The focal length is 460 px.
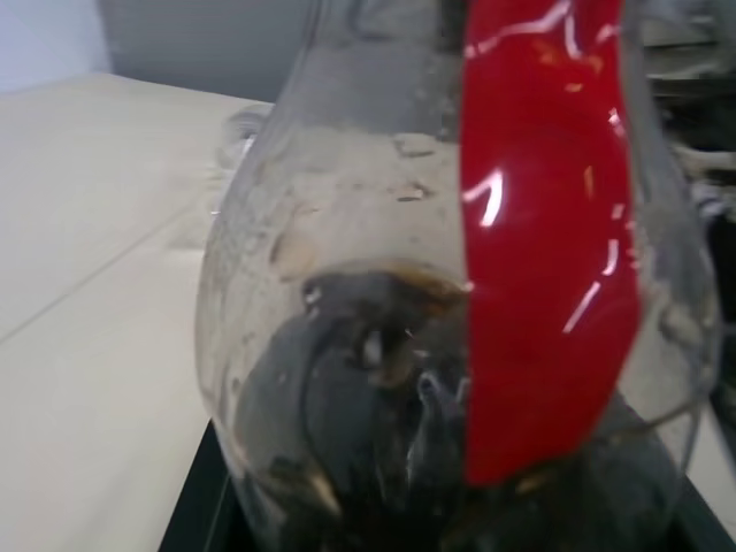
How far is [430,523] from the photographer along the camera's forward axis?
0.09m

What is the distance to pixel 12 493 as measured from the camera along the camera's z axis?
187 millimetres

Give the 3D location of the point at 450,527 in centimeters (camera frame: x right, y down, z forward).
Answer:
(1.5, 4.7, 8.4)

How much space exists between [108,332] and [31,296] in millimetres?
68

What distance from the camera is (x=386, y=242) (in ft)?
0.64

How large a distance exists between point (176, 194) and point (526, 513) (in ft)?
1.31

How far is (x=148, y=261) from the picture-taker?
0.33 metres

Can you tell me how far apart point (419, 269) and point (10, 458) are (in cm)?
20.1

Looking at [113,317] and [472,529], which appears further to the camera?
[113,317]

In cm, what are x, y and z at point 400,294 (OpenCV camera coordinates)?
(1.3, 0.7, 18.4)

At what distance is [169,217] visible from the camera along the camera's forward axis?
1.237 feet

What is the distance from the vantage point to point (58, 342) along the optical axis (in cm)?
25.8

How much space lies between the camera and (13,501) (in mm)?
185

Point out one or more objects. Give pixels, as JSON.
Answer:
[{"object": "bottle", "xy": [460, 298]}]

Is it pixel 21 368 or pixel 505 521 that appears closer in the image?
pixel 505 521

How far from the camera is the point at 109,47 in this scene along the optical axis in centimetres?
73.0

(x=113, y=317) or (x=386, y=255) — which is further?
(x=113, y=317)
